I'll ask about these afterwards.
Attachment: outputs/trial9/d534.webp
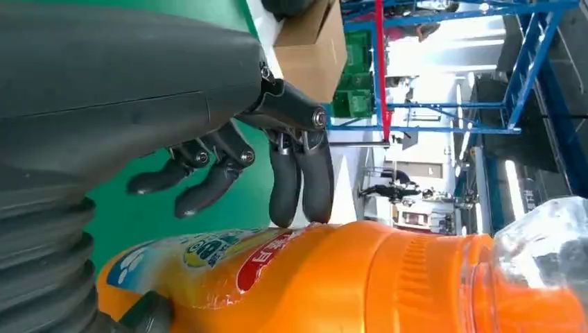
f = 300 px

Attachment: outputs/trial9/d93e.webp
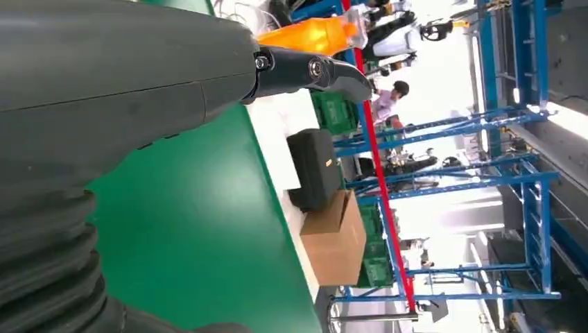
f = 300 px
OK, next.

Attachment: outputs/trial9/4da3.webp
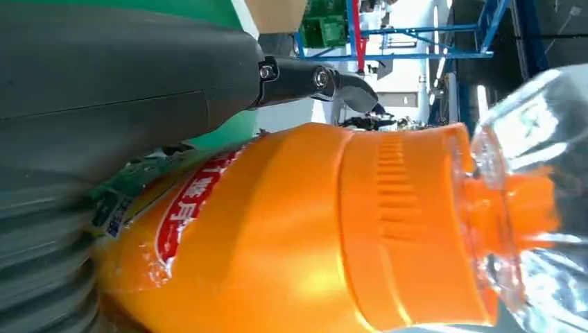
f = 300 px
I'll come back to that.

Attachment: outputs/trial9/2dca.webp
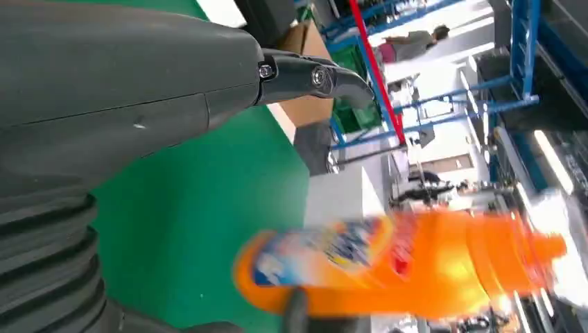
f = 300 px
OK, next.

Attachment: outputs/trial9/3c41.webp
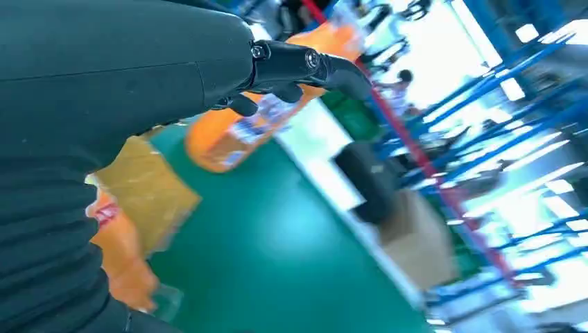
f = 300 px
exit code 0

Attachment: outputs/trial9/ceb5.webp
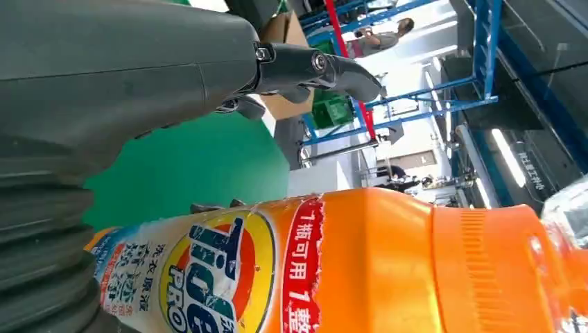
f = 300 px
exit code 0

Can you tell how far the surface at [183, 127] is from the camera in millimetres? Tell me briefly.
Somewhere near 495 mm.

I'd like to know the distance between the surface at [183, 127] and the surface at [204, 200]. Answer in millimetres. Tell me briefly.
Approximately 127 mm.

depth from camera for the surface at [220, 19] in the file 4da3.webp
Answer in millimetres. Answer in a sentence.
The depth is 682 mm.

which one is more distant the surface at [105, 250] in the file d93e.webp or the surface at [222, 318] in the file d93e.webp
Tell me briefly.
Farther: the surface at [222, 318] in the file d93e.webp

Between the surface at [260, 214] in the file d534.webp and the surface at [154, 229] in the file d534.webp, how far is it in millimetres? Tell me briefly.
Estimated: 367 mm.

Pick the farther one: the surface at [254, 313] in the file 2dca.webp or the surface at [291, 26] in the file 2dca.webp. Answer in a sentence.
The surface at [291, 26] in the file 2dca.webp sits farther back.

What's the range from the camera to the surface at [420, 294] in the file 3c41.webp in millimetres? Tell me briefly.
Around 905 mm.

